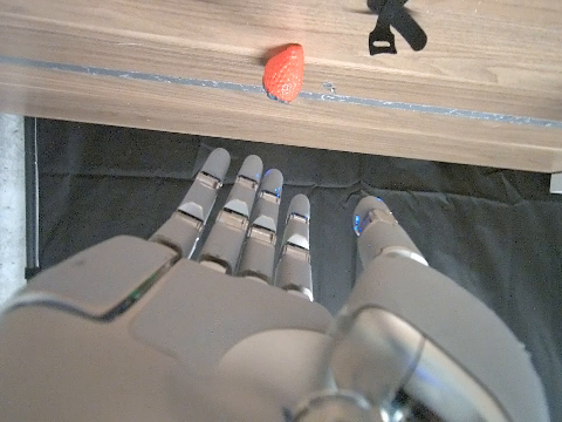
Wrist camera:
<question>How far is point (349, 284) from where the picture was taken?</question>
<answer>63.5 centimetres</answer>
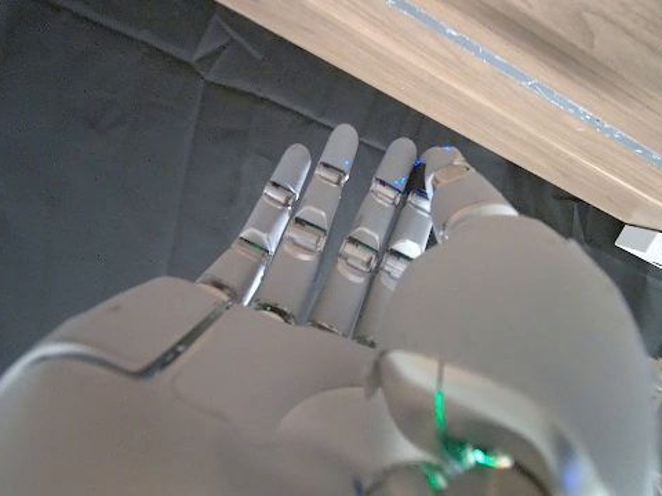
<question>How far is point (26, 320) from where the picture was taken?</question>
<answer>62.4 centimetres</answer>
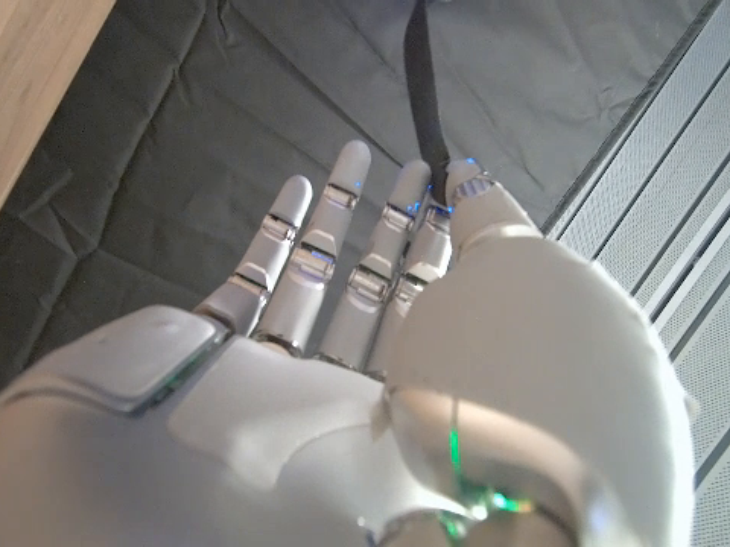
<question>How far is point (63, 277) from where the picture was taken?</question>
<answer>48.2 centimetres</answer>
